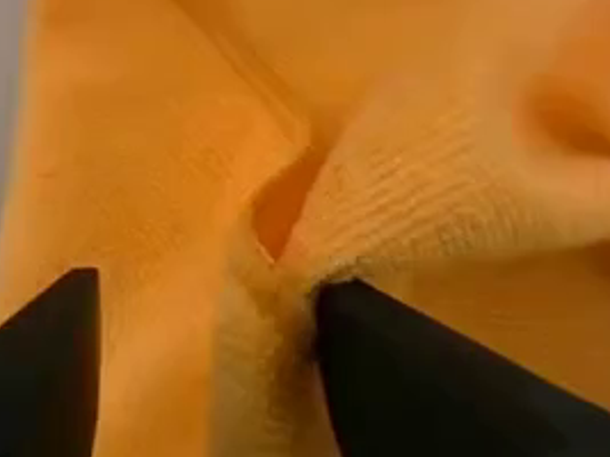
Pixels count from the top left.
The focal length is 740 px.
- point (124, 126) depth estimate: 145 millimeters
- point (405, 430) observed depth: 84 millimeters
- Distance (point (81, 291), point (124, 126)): 57 millimeters
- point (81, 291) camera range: 97 millimeters
